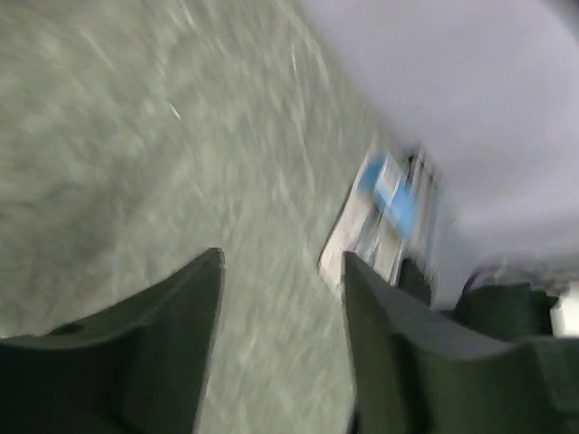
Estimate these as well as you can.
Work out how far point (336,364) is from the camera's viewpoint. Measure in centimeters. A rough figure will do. 36
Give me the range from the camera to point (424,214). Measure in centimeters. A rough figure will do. 57
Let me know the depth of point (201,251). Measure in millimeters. 281
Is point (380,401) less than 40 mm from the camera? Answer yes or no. no
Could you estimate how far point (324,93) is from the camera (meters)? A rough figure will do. 0.45
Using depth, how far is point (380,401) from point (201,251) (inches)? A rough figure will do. 9
